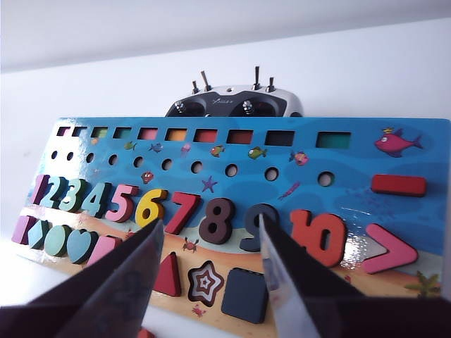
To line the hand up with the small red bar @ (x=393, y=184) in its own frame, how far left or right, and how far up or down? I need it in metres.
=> right by 0.120, down by 0.022
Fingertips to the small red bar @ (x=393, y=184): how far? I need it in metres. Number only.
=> 0.145
